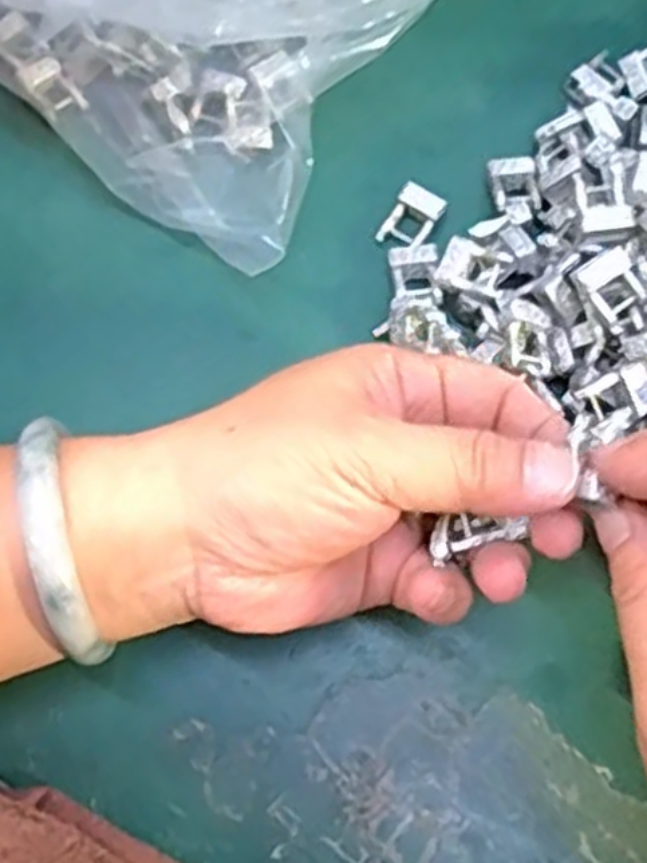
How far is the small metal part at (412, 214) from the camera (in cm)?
34.1
